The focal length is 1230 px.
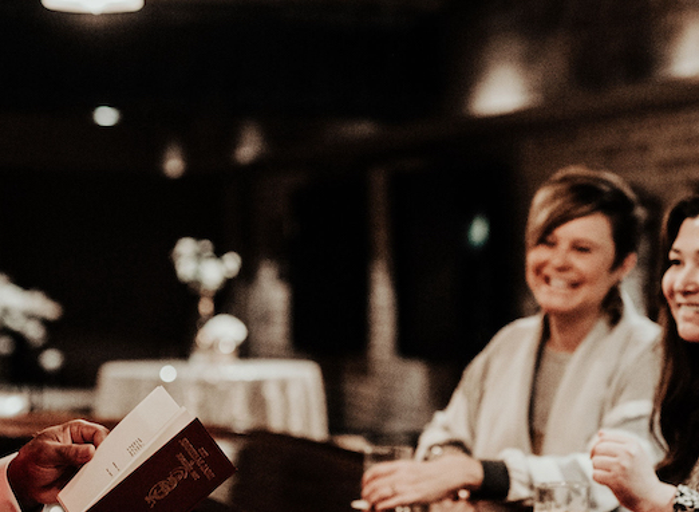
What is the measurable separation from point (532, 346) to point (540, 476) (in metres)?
0.62

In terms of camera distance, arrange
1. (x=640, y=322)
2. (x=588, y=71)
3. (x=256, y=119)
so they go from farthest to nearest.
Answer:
(x=256, y=119) > (x=588, y=71) > (x=640, y=322)

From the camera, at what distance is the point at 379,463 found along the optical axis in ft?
8.49

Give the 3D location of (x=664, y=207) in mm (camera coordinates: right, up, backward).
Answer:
(1631, 251, -6489)

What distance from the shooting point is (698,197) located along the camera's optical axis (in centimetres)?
234

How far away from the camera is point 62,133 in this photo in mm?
11247

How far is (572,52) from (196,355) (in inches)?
110

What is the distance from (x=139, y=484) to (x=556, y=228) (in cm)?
155

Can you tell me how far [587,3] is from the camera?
6384 millimetres

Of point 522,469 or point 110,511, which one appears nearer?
point 110,511

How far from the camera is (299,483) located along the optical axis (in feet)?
9.36

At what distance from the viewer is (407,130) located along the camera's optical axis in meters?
8.25

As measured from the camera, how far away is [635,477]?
76.0 inches

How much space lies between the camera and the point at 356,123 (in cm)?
781

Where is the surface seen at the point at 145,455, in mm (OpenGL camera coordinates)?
(-283, -276, -1681)

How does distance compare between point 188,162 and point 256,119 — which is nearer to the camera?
point 256,119

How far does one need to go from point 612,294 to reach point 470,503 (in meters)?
0.68

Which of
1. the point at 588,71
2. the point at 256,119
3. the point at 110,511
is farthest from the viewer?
the point at 256,119

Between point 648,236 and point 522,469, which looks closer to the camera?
point 522,469

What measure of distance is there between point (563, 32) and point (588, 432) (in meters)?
4.10

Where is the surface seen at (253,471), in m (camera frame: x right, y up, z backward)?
(-0.24, -0.54, -3.03)

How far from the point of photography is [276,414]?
685 cm

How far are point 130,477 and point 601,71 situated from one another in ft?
16.4
